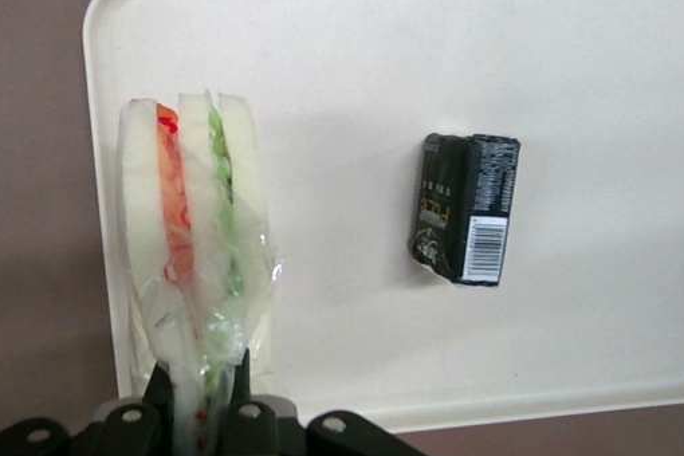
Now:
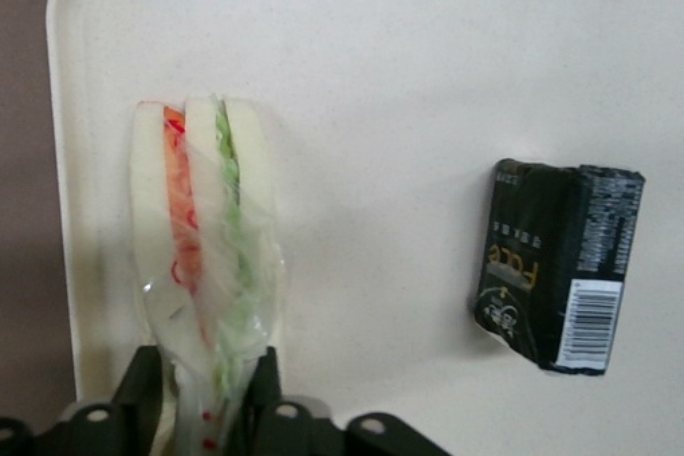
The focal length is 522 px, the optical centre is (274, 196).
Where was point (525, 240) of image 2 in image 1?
[441, 191]
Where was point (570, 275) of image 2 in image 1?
[469, 213]
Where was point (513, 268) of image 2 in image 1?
[434, 213]
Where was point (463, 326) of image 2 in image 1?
[405, 262]
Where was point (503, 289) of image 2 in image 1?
[429, 229]
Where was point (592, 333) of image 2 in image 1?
[487, 255]
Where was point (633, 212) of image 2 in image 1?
[512, 167]
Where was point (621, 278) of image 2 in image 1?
[506, 215]
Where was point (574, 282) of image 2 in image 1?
[472, 218]
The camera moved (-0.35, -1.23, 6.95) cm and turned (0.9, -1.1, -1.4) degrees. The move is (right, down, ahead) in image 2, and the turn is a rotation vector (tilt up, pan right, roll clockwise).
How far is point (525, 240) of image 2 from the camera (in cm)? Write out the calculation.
Same point in image 1: (441, 191)
Lens distortion: small
Without the rotation = (441, 191) rotated by (-0.9, 1.1, 1.4) degrees = (452, 203)
Disparity in x = 452 − 525 = -73 px
Pixels from centre = 452 − 274 = 178 px
Depth = (focal length × move right − pixels from centre × move ahead) ÷ disparity = (522 × (-0.35) − 178 × 6.95) ÷ (-73) = (-182.7 − 1237.1) ÷ (-73) = -1419.8 ÷ (-73) = 19.4 cm
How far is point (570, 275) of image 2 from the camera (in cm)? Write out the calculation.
Same point in image 1: (469, 213)
Lens distortion: small
Without the rotation = (469, 213) rotated by (-0.9, 1.1, 1.4) degrees = (480, 226)
Disparity in x = 480 − 570 = -90 px
Pixels from centre = 480 − 274 = 206 px
Depth = (focal length × move right − pixels from centre × move ahead) ÷ disparity = (522 × (-0.35) − 206 × 6.95) ÷ (-90) = (-182.7 − 1431.7) ÷ (-90) = -1614.4 ÷ (-90) = 17.9 cm
